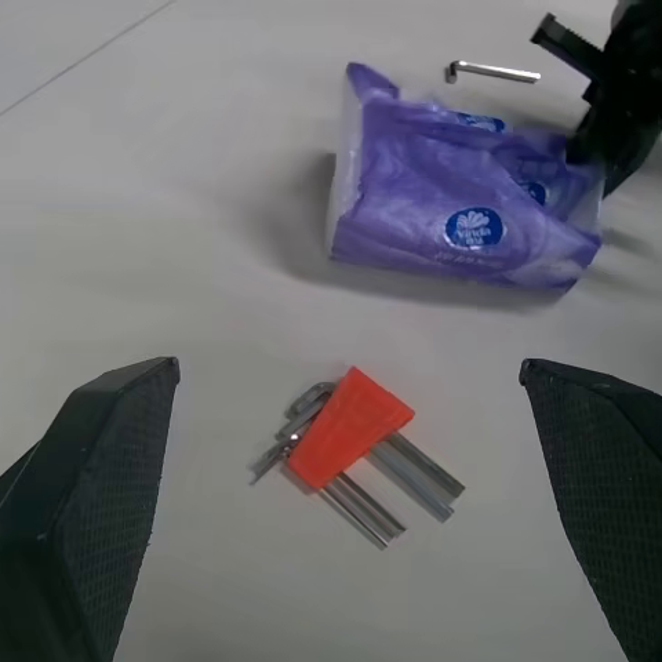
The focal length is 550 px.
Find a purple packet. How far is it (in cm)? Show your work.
Location: (443, 192)
Edge pixels: (339, 161), (599, 199)
Span in the image = √((599 − 339)² + (199 − 161)²) = 263 px
Real span ≈ 12.5 cm
Distance from the camera = focal length × real span ÷ span in the image = 550 × 12.5 ÷ 263 = 26.1 cm
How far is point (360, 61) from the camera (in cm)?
38.2
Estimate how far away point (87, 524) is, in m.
0.063
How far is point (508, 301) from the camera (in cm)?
25.8
